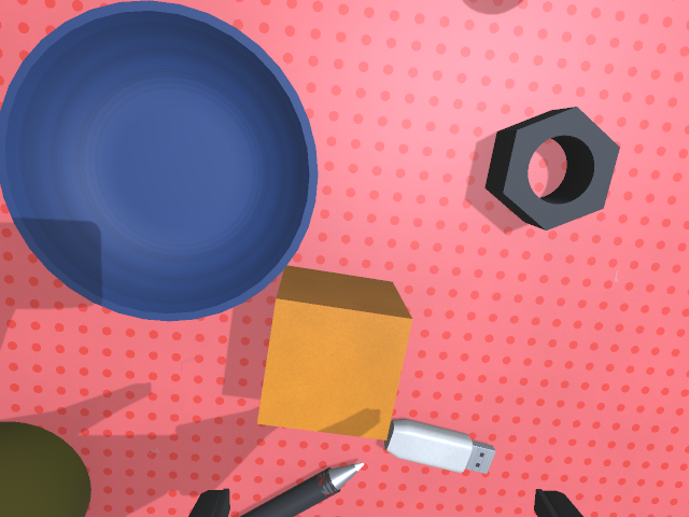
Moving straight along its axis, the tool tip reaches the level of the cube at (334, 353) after 64 mm.
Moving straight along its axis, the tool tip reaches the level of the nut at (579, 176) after 99 mm.
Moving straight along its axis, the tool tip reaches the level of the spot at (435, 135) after 109 mm.
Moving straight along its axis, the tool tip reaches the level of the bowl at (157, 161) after 101 mm.
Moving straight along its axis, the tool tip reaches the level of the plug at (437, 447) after 101 mm.
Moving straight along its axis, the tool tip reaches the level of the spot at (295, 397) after 64 mm.
